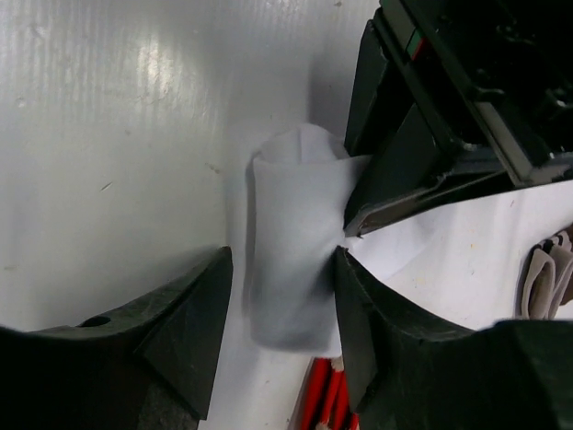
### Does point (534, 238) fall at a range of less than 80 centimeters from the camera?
Yes.

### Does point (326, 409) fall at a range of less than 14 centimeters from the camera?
No.

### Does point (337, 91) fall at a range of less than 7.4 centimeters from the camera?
No.

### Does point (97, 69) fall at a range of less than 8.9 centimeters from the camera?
No.

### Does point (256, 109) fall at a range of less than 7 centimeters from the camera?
No.

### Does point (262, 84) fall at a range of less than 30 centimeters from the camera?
Yes.

